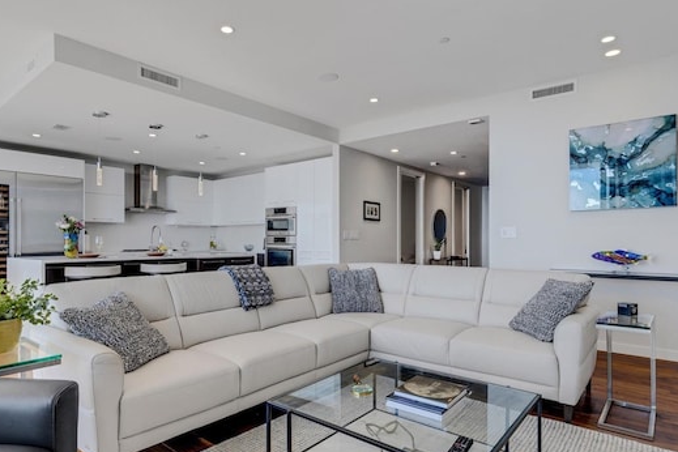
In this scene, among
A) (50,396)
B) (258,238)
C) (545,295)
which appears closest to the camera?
(50,396)

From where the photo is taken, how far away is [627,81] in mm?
4037

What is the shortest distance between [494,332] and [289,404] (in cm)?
180

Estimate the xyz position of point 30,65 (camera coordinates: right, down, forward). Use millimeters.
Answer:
(-2619, -1356, 3323)

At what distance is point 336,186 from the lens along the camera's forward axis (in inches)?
232

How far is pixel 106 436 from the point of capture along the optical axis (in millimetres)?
1650

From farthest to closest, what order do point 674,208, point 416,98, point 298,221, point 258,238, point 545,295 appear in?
point 258,238, point 298,221, point 416,98, point 674,208, point 545,295

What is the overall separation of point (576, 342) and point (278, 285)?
6.89ft

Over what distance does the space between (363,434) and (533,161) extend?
3853 mm

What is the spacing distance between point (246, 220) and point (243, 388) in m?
5.32

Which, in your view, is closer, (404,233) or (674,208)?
(674,208)

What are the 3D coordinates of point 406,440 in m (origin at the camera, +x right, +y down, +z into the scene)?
(0.26, 0.83, 1.57)

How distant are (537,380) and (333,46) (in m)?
2.88

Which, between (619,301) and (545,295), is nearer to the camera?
(545,295)

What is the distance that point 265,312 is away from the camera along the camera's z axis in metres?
3.09

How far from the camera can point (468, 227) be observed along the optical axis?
9.66 metres

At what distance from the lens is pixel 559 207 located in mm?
4341

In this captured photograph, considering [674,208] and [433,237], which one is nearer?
[674,208]

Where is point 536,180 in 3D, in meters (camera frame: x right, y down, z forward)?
(2.10, -0.48, 4.50)

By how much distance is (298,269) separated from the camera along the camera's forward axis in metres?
3.62

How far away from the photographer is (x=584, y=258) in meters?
4.21

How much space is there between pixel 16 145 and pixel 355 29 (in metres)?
5.13

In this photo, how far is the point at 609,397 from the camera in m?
2.77
